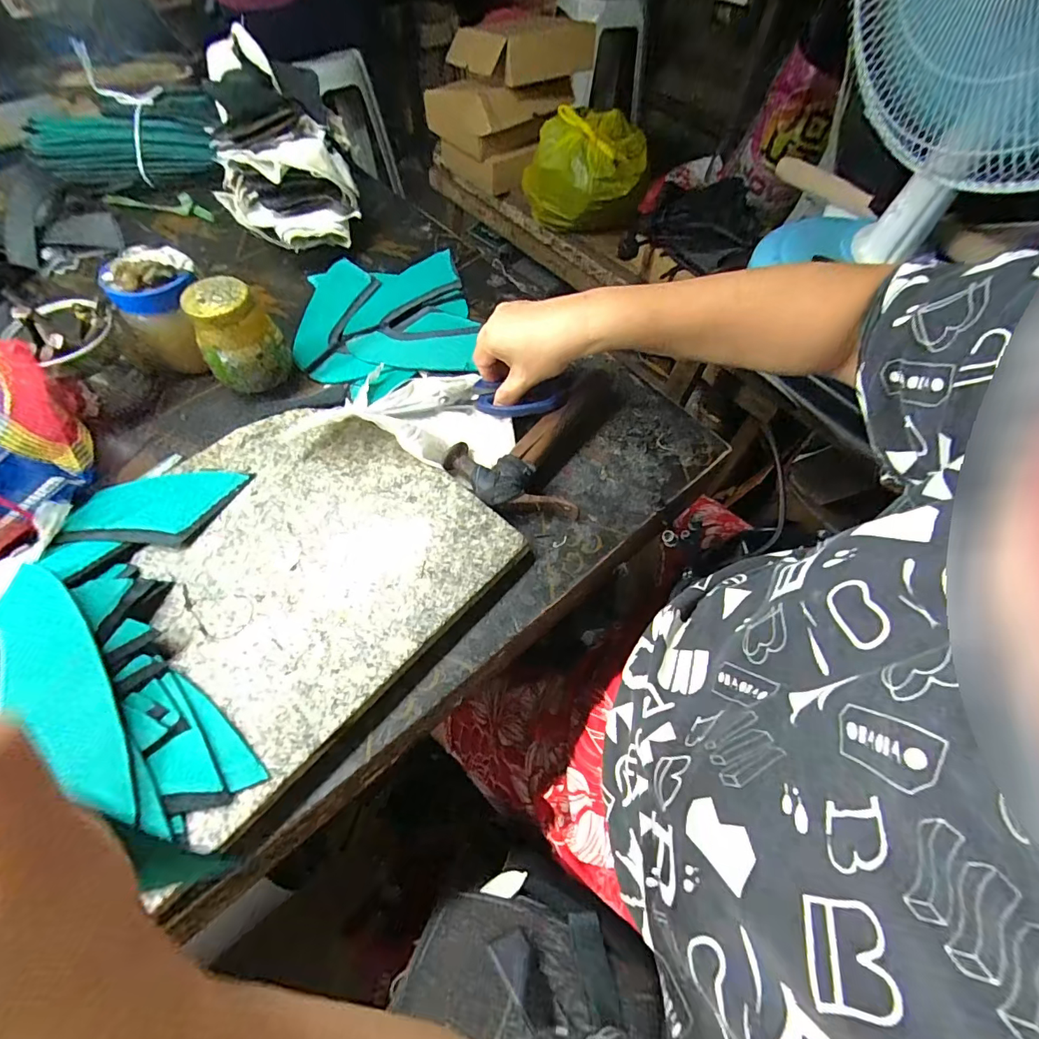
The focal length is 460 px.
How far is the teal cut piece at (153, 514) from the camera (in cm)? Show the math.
Endpoints: (57, 538), (250, 476)
Real size ≈ 16.5 cm
Apparent size = √((250 - 57)² + (538 - 476)²) = 203 px
Depth = focal length · real size / apparent size = 460 · 16.5 / 203 = 37.4 cm
